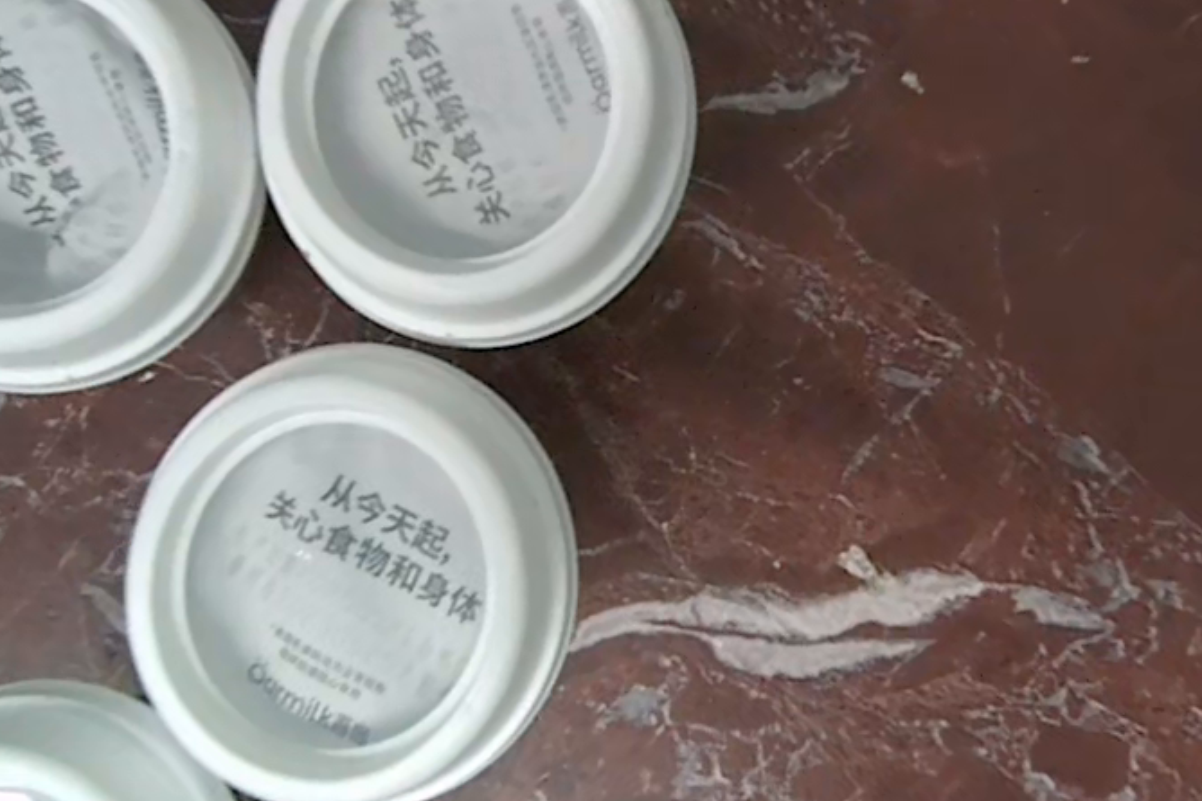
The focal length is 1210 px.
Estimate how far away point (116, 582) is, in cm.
27.0
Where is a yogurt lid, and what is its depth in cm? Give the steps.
Pixel: (355, 535)
Opposite edges: (128, 581), (573, 581)
Span in the image = 573 − 128 = 445 px
True span ≈ 6.9 cm
Depth = focal length × true span ÷ span in the image = 1210 × 6.9 ÷ 445 = 18.8 cm
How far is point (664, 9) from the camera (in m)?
0.202
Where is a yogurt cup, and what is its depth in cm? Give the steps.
Pixel: (475, 85)
Opposite edges: (257, 80), (678, 206)
Span in the image = √((678 − 257)² + (206 − 80)²) = 439 px
True span ≈ 6.9 cm
Depth = focal length × true span ÷ span in the image = 1210 × 6.9 ÷ 439 = 19.0 cm
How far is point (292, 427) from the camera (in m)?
0.194
